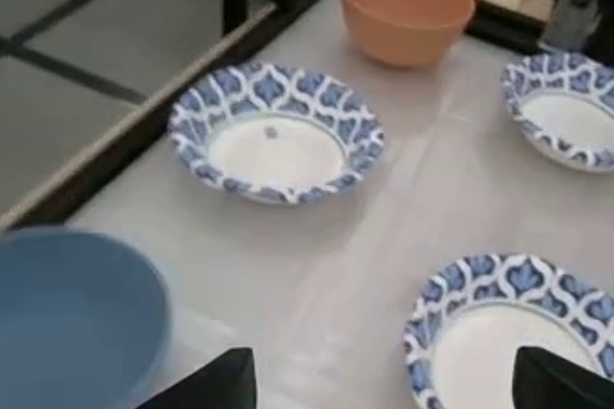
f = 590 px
In which lateral direction, left or right, does the blue bowl near (x=26, y=339) sit relative to the gripper?
Options: left | right
Answer: left
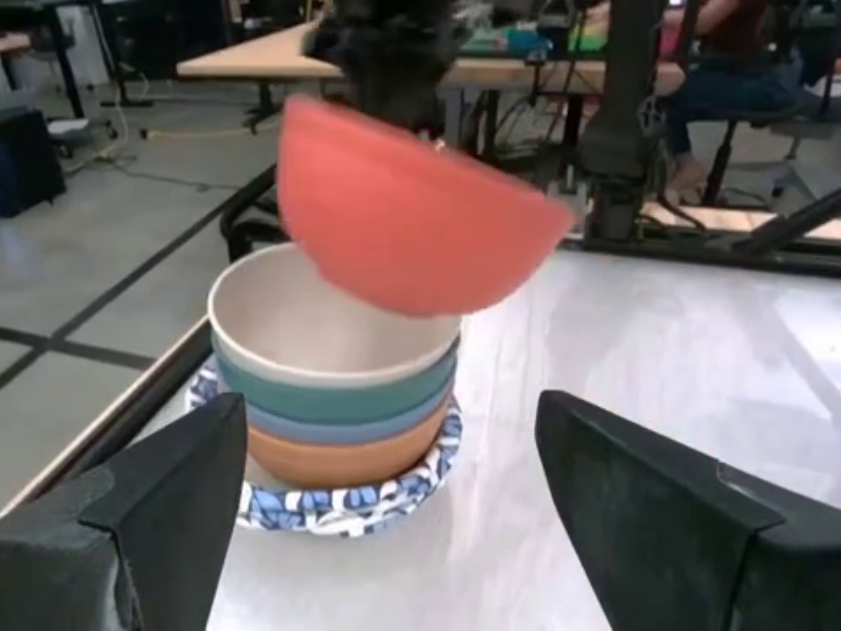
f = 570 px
In which lateral direction, left or right, does the cream bowl near (x=328, y=337) sit relative to the gripper?
Options: right | left
Answer: left
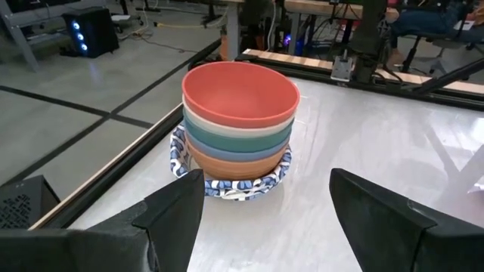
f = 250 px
In which lateral direction, left or right, does the red bowl near (x=240, y=94) sit relative to the gripper?
Options: left | right
Answer: left
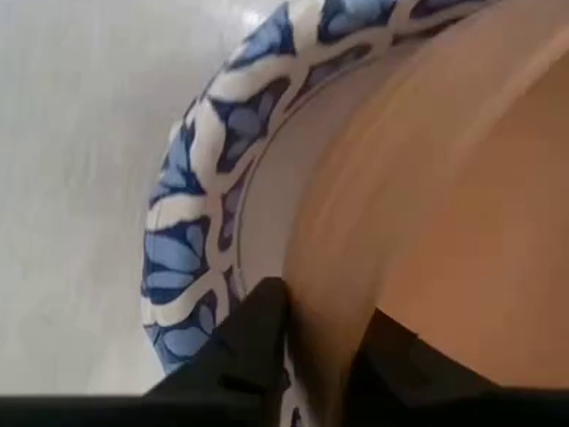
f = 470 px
In which lateral direction, left or right, does the patterned bowl near (x=189, y=246) sit relative to the gripper?
Options: left | right
Answer: left
